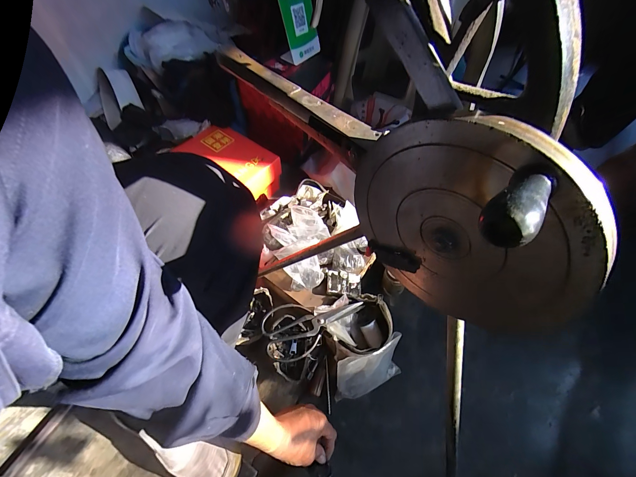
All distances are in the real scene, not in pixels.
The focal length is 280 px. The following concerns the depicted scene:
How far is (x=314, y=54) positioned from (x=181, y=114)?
17.76 inches

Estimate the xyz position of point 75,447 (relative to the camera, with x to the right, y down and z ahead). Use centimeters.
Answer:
(-41.2, 35.5, 48.0)

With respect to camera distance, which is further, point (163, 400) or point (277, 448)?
point (277, 448)

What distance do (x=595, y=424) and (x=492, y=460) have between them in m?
0.22

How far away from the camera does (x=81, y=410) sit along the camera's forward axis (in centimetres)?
49.7

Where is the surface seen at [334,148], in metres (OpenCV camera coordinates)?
(0.017, -0.095, 0.297)

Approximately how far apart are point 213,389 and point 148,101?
0.78 m

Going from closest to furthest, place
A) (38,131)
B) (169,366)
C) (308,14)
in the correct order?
(38,131), (169,366), (308,14)

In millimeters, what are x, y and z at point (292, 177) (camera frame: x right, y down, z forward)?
(-77, -185, 851)

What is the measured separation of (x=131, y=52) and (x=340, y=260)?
0.75 meters

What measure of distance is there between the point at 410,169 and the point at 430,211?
3.5 cm

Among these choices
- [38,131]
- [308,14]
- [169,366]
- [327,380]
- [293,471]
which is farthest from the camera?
[308,14]

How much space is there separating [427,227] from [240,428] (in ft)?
1.07

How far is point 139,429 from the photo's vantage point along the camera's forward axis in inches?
16.91

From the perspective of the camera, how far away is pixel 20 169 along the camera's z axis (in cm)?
12.2

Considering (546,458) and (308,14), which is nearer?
(546,458)

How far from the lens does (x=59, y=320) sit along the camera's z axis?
0.17 metres

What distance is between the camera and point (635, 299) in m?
0.82

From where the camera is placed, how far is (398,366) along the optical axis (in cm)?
57.0

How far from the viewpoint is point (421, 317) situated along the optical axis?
638mm

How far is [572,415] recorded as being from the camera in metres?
0.54

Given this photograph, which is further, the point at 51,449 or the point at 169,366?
the point at 51,449

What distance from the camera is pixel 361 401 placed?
1.739ft
